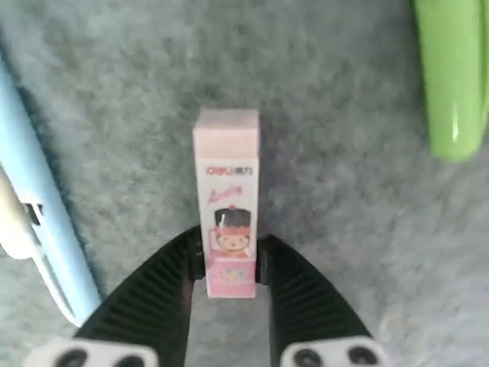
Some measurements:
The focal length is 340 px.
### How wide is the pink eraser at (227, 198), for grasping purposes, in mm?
16

